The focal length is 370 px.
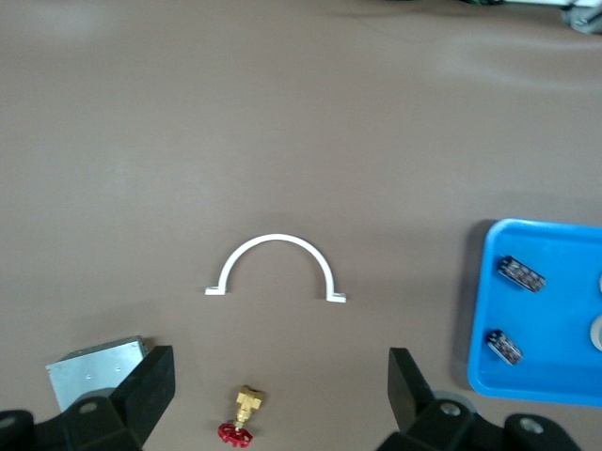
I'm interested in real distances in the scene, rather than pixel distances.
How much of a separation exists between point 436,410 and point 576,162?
0.597 m

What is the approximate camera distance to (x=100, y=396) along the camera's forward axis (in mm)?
109

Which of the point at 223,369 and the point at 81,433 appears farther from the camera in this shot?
the point at 223,369

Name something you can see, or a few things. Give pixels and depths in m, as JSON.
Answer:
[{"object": "tray", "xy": [554, 319], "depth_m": 0.555}, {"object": "grey metal box", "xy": [93, 368], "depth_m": 0.501}]

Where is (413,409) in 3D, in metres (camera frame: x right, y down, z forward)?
(0.035, 0.057, 0.116)

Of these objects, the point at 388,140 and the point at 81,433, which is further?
the point at 388,140

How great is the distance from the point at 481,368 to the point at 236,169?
47.5 cm

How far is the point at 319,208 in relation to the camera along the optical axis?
0.536m

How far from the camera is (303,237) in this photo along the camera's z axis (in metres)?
0.538

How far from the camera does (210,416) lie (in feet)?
1.800

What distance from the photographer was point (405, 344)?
552 millimetres

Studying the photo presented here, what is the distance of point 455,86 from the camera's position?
0.533 meters

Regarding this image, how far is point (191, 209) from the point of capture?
0.530m

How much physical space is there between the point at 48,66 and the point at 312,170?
403mm

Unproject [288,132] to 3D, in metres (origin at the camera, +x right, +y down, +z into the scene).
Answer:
(-0.023, -0.140, 0.529)

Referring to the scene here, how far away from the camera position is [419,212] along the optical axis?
54.2 centimetres

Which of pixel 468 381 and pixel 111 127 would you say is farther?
pixel 468 381

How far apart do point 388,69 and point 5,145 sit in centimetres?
56.2
